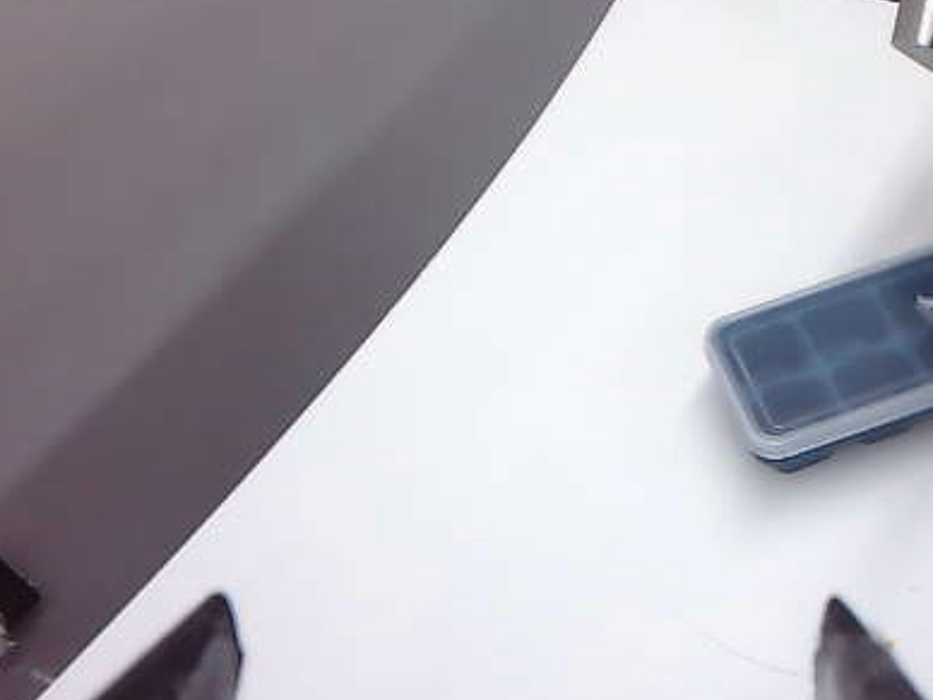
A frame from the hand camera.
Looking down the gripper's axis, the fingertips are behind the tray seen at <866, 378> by 276 mm.
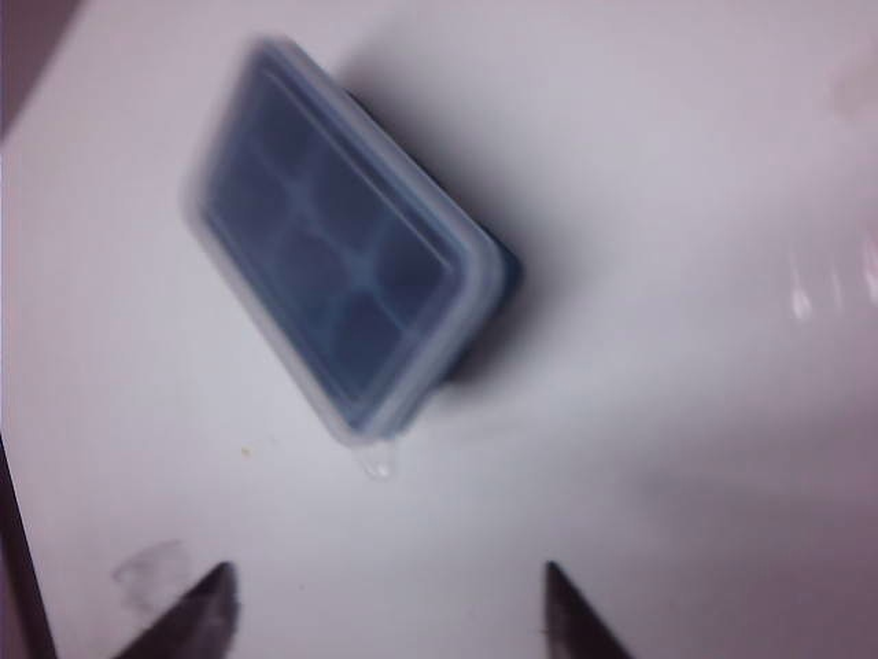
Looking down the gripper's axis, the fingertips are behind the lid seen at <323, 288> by 90 mm.
